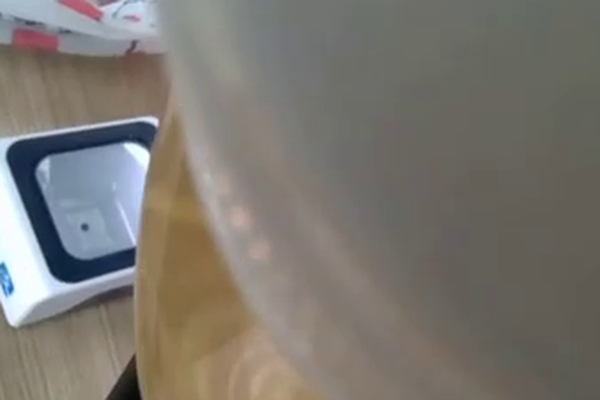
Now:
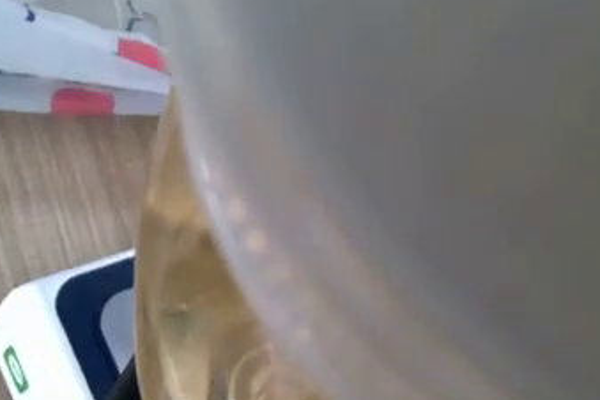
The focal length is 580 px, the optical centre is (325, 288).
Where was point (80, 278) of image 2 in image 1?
[23, 144]
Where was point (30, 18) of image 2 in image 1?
out of view
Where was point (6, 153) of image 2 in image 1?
out of view
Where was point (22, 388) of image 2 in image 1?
out of view
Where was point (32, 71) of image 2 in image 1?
out of view
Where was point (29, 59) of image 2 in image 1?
out of view
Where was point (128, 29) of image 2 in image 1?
out of view
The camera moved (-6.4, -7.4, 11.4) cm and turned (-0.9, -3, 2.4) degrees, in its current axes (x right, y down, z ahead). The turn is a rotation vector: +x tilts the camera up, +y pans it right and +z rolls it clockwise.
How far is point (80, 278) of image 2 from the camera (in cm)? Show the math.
In image 1: (23, 144)
Lens distortion: small
Corrected for the turn = (23, 144) rotated by (0.9, 3, -2.4) degrees = (54, 150)
Parallax in y = 150 - 278 = -128 px
Pixels from centre = 150 - 288 = -138 px
Depth = (focal length × move down - pixels from centre × move ahead) / parallax = (580 × (-7.4) - (-138) × 11.4) / (-128) = (-4292 - (-1573.2)) / (-128) = -2718.8 / (-128) = 21.2 cm
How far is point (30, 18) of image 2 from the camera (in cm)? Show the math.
In image 1: out of view, so can't triangulate
Depth by eye ≈ 20.7 cm
